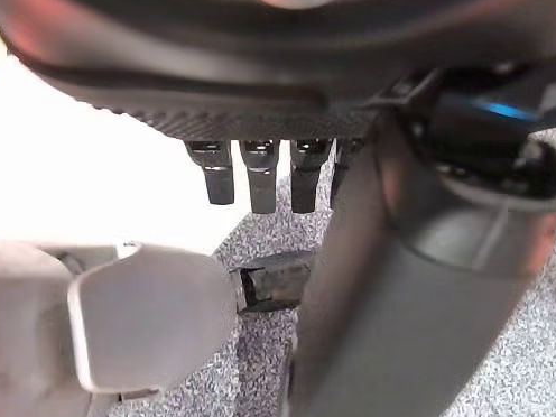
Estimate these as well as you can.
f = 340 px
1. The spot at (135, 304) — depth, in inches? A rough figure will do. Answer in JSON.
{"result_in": 4}
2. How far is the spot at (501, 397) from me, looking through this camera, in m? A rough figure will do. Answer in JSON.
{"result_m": 0.41}
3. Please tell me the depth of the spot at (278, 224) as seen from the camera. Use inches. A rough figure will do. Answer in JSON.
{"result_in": 18}
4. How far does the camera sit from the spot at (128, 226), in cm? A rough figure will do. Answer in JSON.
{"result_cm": 45}
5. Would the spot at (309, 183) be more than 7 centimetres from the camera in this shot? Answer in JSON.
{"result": true}
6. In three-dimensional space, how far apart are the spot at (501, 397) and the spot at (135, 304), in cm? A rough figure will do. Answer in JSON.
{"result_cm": 48}
